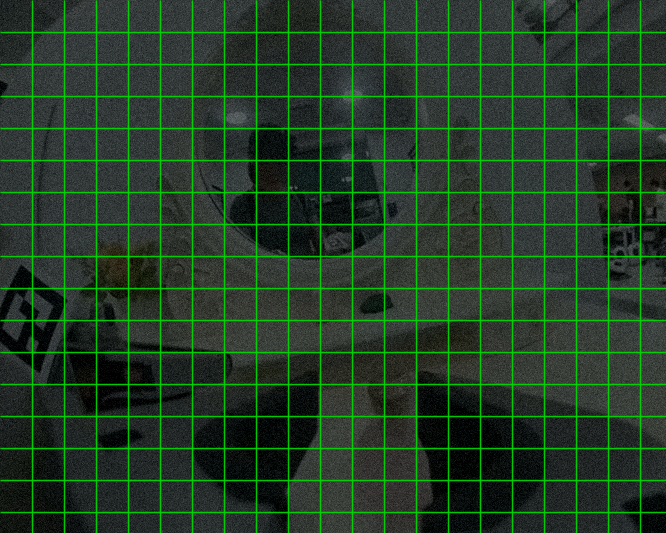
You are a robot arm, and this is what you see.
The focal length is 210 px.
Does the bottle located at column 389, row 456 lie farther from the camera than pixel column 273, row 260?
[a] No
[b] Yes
a
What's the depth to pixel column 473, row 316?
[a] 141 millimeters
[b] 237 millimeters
b
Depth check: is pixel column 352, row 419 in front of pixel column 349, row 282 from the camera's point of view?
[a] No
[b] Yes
b
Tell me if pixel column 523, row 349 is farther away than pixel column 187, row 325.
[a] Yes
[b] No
b
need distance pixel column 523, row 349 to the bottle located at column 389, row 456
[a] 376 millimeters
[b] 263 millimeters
b
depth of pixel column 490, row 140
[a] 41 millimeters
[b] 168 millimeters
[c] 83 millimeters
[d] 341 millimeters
d
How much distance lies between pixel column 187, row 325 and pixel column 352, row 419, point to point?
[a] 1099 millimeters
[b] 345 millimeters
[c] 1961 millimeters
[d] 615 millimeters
b
